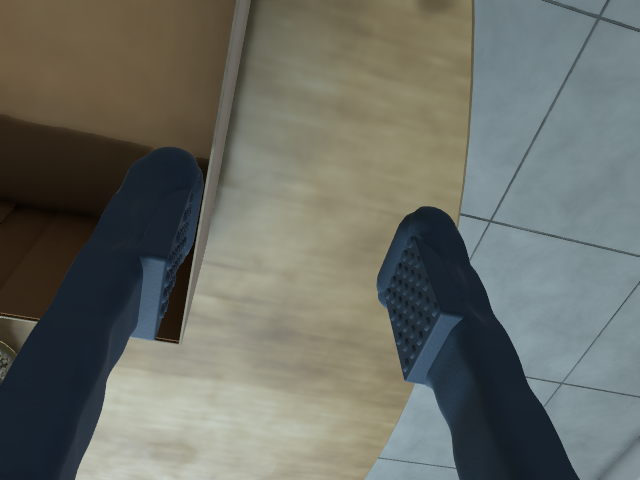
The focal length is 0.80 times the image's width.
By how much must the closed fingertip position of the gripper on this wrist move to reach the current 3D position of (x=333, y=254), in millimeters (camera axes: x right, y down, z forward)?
(13, 10, 120)

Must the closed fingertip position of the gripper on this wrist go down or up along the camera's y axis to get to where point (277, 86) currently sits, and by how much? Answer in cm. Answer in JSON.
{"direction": "up", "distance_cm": 5.9}

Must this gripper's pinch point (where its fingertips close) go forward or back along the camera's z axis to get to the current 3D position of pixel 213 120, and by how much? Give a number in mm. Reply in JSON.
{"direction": "forward", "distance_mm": 79}

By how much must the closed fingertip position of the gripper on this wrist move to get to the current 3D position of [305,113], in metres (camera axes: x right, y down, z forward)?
(0.000, -0.050, 0.080)

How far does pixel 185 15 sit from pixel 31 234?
0.366 feet

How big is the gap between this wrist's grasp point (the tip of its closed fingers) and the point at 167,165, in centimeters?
3.7

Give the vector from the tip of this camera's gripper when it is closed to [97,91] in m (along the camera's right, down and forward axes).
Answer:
(-0.082, -0.057, 0.071)

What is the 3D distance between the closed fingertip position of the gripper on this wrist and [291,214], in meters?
0.11

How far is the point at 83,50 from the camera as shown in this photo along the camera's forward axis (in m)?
0.20

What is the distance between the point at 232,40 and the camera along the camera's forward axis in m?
0.13

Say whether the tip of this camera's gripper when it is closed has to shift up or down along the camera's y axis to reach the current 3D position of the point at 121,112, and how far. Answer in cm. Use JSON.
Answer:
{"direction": "up", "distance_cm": 4.9}

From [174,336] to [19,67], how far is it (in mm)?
120

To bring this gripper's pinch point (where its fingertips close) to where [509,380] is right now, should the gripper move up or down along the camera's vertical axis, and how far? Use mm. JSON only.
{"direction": "down", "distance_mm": 28}

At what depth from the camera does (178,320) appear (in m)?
0.20

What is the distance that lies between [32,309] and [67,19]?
0.11 meters

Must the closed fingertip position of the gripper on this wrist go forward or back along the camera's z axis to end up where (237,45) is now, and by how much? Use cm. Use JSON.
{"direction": "forward", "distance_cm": 2.5}

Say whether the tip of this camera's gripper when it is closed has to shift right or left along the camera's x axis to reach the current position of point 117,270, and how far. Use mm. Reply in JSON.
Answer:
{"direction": "left", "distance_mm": 29}

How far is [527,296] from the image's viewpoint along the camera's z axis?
1265 millimetres

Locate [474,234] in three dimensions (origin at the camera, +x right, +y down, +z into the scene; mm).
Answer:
(345, -12, 1158)

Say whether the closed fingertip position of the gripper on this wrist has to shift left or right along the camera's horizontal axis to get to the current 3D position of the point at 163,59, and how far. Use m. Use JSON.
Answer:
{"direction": "left", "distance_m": 0.054}
